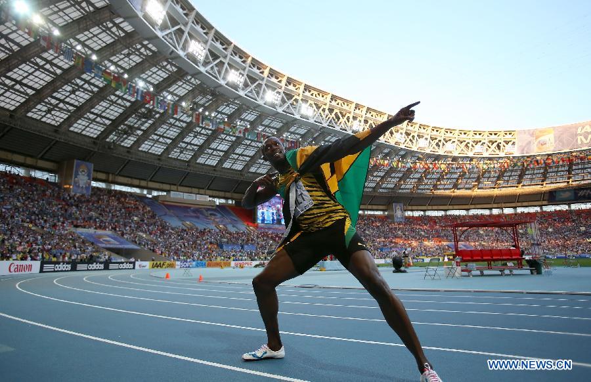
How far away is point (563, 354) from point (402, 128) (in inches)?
1890

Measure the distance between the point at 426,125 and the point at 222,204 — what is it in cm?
3248

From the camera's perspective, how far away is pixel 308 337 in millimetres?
4863

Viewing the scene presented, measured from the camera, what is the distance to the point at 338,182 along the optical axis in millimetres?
3680

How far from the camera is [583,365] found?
3.24m

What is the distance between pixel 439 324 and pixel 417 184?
209ft

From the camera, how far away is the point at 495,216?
235 ft

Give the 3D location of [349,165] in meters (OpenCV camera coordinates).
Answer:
(0.53, -0.25, 3.65)

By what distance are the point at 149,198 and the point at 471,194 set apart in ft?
184

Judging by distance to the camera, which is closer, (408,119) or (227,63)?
(408,119)

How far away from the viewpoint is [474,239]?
211ft

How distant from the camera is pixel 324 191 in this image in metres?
3.62

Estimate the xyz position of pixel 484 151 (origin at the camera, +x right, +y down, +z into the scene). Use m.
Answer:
(27.73, -5.74, 54.94)

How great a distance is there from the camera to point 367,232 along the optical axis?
209ft

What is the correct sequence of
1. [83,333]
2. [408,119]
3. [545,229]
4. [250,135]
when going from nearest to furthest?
[408,119]
[83,333]
[250,135]
[545,229]

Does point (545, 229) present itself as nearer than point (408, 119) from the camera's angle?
No

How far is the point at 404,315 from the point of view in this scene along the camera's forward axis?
3.04 metres

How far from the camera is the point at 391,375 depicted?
3135mm

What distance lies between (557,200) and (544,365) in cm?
7805

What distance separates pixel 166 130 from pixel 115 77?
15654 millimetres

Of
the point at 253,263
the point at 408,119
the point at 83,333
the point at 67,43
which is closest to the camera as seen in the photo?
the point at 408,119

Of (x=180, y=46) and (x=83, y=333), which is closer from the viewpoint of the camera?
(x=83, y=333)

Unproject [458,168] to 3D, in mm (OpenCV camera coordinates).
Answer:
(25648, -3561, 58781)
